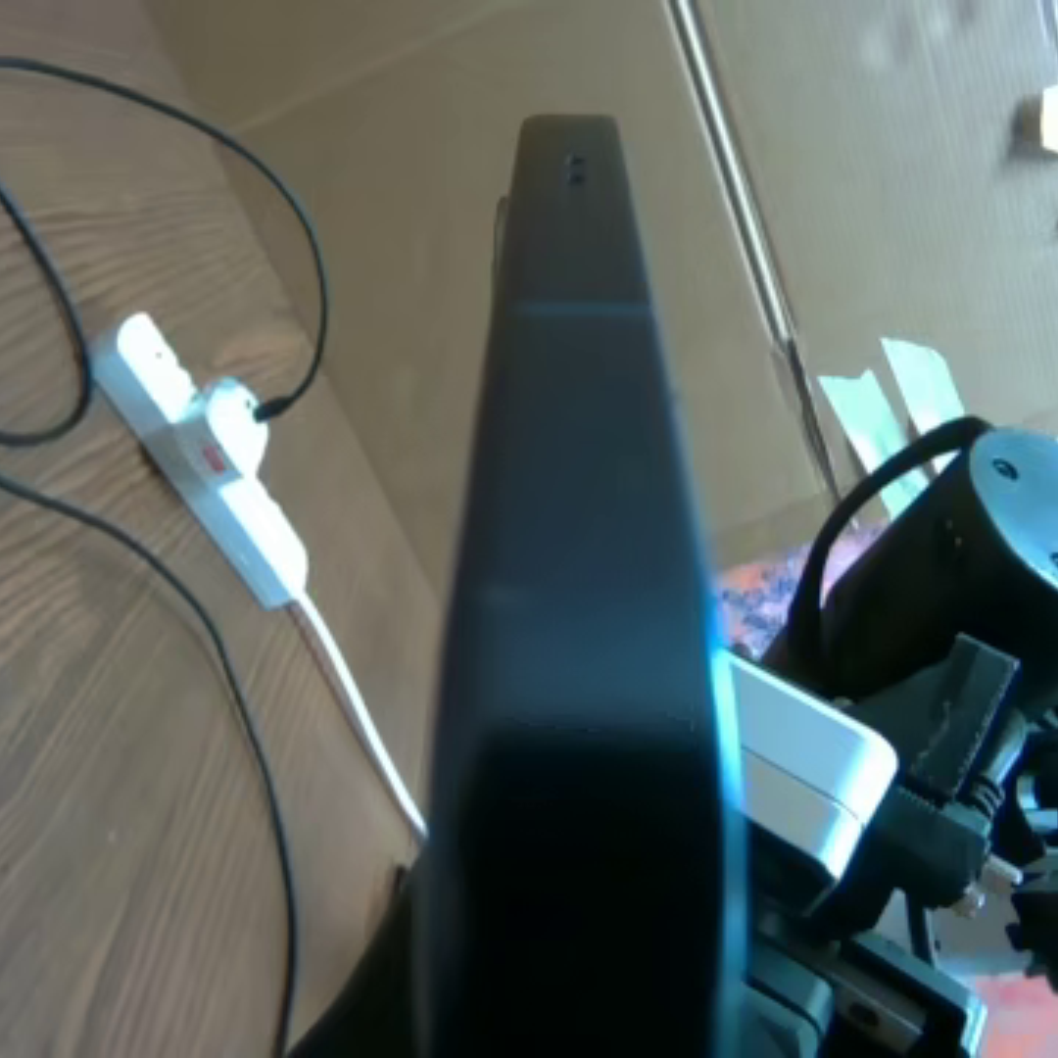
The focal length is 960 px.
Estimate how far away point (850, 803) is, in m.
0.145
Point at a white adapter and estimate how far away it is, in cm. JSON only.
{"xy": [195, 424], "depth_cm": 54.8}
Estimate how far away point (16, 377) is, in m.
0.469
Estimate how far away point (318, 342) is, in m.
0.910
